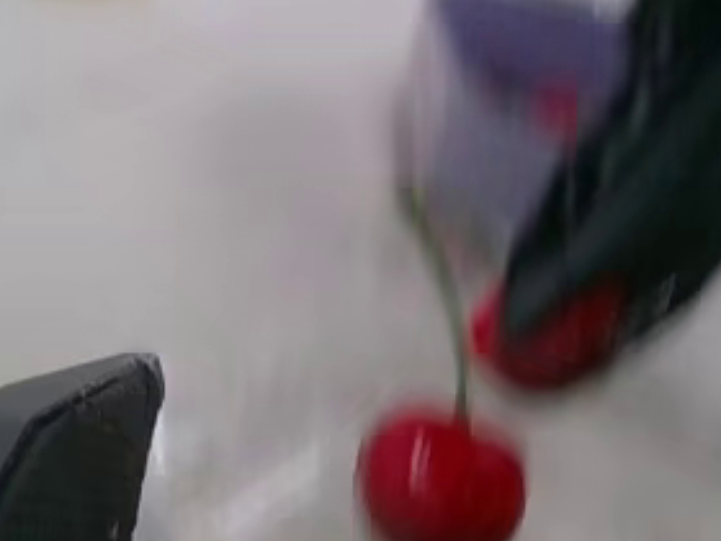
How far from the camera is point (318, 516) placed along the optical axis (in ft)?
0.93

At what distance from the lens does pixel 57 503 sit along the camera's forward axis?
0.07m

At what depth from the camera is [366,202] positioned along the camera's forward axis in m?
0.42

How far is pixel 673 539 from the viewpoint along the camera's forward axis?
0.996 feet

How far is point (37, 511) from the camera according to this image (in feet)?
0.23
